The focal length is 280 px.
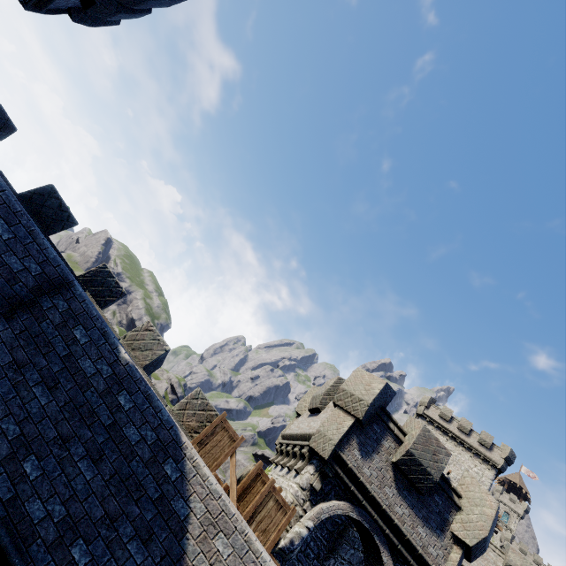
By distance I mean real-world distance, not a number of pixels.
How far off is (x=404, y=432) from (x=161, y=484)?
29.9 feet

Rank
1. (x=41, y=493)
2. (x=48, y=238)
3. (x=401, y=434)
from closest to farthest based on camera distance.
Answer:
(x=41, y=493) < (x=48, y=238) < (x=401, y=434)

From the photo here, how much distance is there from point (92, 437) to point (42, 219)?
732cm

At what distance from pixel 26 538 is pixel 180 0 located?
502 inches

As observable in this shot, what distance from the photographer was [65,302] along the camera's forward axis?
226 inches

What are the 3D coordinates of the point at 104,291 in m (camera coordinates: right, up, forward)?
(-6.36, -0.30, 10.09)

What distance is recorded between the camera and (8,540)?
4.06m

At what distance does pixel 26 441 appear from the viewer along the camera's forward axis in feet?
15.2

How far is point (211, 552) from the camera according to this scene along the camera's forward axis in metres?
4.60

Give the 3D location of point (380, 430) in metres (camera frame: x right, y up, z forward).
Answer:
(3.61, -5.43, 10.45)

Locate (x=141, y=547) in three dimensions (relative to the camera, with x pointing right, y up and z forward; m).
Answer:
(-2.20, -4.13, 4.41)

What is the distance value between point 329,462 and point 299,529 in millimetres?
2036

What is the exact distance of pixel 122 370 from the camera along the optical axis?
5449 mm

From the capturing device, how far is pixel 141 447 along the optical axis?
498 centimetres

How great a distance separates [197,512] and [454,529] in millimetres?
9643

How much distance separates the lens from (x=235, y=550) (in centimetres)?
469

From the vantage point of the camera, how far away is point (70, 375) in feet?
17.0

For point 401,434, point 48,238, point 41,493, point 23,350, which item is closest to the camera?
point 41,493

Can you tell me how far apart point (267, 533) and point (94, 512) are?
218 inches

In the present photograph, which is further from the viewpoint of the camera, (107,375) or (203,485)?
(107,375)

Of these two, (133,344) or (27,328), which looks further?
(133,344)

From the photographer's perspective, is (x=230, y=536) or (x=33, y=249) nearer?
(x=230, y=536)

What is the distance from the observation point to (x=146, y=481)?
479 cm
